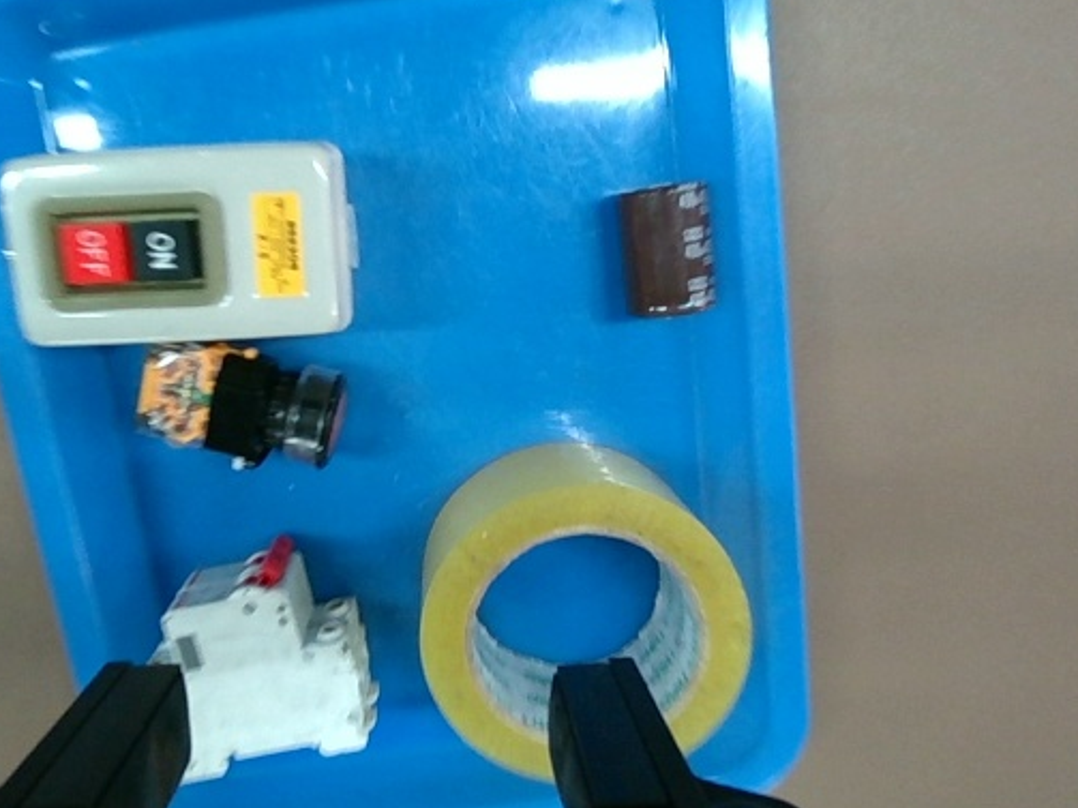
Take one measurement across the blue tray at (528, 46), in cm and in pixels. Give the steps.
Real size ≈ 26.1 cm
Edge pixels: (10, 432), (785, 309)
Size in pixels = √((785 - 10)² + (432 - 309)²) = 785 px
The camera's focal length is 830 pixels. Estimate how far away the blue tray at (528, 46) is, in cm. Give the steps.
Depth = focal length × real size / size in pixels = 830 × 26.1 / 785 = 27.6 cm
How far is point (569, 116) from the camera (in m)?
0.286
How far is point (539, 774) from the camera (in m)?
0.291
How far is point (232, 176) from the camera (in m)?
0.240
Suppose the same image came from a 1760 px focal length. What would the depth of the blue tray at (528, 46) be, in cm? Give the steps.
Depth = focal length × real size / size in pixels = 1760 × 26.1 / 785 = 58.5 cm
